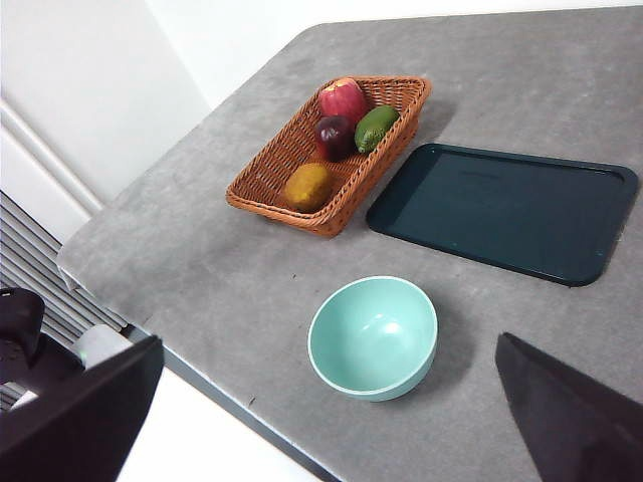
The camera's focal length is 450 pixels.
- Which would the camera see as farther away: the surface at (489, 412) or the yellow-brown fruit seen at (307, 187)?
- the yellow-brown fruit seen at (307, 187)
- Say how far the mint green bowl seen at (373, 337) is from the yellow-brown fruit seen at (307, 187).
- around 0.225 m
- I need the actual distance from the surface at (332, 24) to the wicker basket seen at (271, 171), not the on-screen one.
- around 0.560 m
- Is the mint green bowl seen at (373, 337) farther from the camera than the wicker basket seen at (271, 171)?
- nope
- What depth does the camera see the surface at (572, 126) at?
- around 0.567 m
